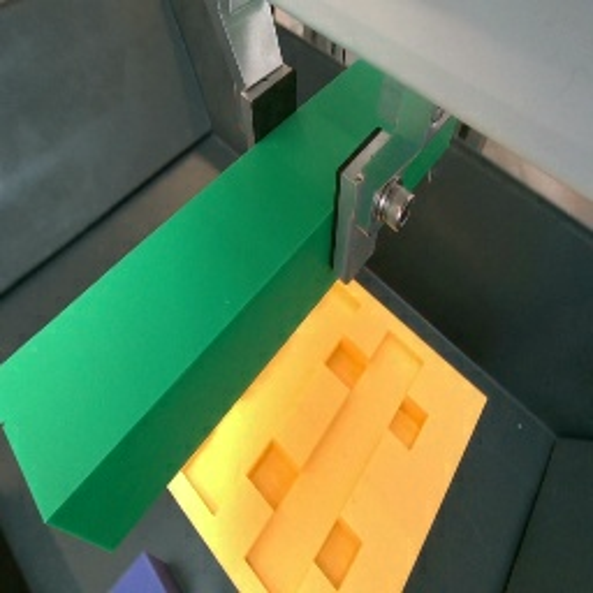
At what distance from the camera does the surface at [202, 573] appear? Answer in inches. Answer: 12.1 inches.
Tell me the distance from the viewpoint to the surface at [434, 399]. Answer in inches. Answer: 12.9 inches.
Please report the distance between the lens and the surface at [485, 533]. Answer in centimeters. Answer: 33.0 centimeters.
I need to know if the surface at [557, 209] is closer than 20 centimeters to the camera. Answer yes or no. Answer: No.
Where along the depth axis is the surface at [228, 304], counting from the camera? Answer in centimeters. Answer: 11.1 centimeters.
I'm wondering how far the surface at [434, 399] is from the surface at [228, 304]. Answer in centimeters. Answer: 27.2 centimeters.
